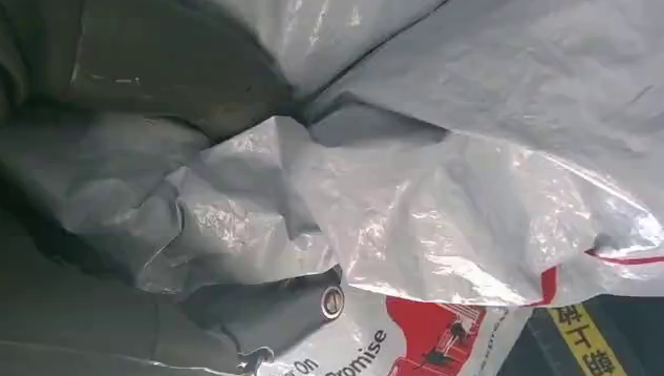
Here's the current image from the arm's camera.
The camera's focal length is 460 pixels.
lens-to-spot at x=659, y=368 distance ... 0.296 metres
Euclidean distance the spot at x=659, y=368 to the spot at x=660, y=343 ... 0.016 metres
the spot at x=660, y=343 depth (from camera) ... 0.304 metres
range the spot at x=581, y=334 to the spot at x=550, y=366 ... 0.033 metres
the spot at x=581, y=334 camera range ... 0.308 metres
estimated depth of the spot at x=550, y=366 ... 0.297 metres
